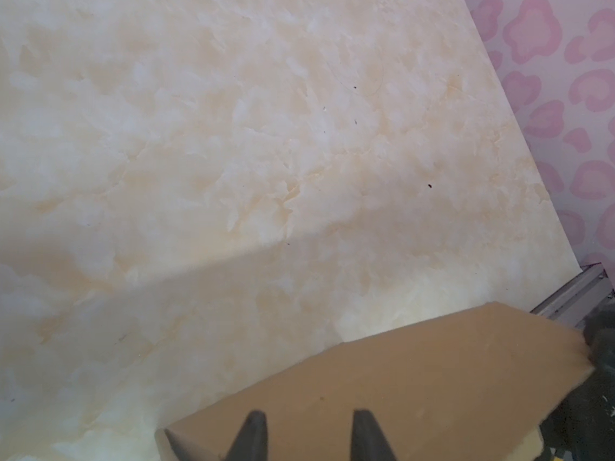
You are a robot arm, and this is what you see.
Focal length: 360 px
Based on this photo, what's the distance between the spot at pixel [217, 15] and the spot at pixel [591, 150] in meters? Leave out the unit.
0.558
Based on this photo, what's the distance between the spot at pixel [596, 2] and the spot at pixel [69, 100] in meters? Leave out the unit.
0.656
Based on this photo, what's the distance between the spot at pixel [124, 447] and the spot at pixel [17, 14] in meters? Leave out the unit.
0.289
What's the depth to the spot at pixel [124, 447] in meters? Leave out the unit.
0.226
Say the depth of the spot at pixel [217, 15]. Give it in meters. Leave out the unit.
0.341
